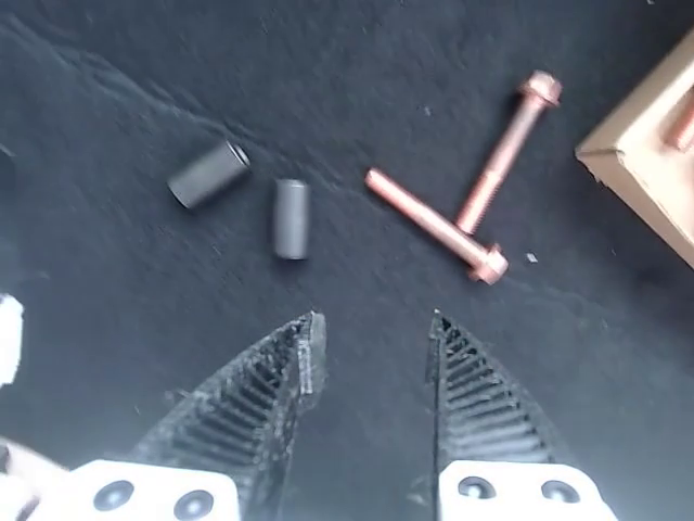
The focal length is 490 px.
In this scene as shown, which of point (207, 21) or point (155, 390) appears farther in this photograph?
point (155, 390)

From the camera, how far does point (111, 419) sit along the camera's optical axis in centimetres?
25.8

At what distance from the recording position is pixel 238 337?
0.810 ft

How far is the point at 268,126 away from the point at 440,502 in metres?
0.190

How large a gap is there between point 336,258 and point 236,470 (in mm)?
159

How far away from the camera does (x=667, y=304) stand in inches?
9.30

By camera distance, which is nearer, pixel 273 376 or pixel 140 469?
pixel 140 469

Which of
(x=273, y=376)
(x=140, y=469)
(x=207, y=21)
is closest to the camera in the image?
(x=140, y=469)

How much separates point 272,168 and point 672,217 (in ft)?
0.582

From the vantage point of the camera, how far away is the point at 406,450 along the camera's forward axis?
0.255 meters

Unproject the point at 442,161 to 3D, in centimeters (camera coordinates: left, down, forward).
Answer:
(-4.0, -4.6, 22.7)

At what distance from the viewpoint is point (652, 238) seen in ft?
0.757

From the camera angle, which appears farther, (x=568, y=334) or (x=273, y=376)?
(x=568, y=334)

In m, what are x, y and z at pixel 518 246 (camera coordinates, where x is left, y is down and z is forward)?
(-0.077, -0.007, 0.234)

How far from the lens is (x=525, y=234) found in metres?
0.232

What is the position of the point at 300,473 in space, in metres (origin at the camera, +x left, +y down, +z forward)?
(0.030, 0.113, 0.260)

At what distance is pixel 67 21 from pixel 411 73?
15.7cm

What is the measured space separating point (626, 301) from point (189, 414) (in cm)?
21.5

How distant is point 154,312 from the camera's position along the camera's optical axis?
0.245 metres

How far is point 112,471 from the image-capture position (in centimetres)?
7.7

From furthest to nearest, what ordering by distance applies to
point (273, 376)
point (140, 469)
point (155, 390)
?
point (155, 390), point (273, 376), point (140, 469)

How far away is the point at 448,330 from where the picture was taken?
0.125 m

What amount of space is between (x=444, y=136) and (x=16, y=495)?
293 millimetres
